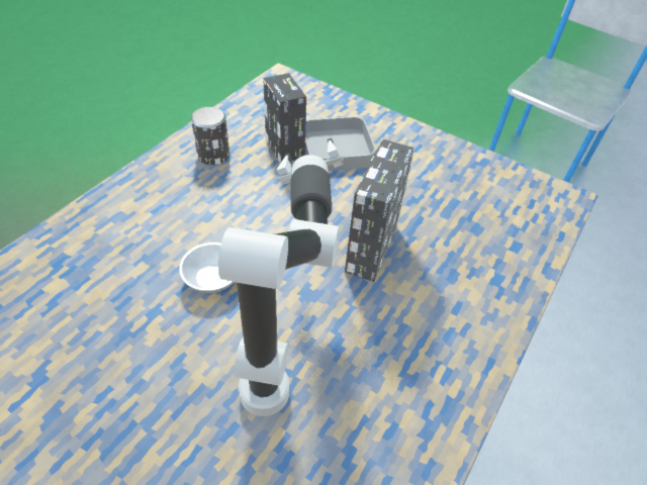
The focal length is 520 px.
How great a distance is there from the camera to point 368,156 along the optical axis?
116.5 centimetres

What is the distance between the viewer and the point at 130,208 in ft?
3.51

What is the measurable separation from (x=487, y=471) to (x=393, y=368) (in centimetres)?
104.6

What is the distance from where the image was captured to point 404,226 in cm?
107.2

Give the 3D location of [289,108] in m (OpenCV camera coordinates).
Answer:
(-0.071, -0.280, 1.084)

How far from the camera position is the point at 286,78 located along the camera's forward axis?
112.2 centimetres

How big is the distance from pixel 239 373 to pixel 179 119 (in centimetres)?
235.3

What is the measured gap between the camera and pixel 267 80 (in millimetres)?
1113

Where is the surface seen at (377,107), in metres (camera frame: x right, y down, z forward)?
(0.141, -0.352, 1.351)

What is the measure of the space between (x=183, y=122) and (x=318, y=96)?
1624mm

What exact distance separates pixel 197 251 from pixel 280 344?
12.57 inches

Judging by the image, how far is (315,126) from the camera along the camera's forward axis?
49.45 inches

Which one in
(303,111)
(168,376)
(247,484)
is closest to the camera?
(247,484)

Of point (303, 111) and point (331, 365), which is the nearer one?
point (331, 365)

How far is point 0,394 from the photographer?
0.80m

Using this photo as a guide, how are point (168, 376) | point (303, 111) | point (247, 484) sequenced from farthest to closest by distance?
point (303, 111), point (168, 376), point (247, 484)

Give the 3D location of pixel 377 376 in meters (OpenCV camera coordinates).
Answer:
(0.088, 0.219, 0.847)

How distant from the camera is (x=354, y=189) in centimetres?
114.0

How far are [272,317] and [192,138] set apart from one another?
728mm

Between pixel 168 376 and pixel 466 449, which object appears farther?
pixel 168 376

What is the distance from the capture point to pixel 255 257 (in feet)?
1.77

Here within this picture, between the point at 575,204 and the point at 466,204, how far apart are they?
24.6 cm
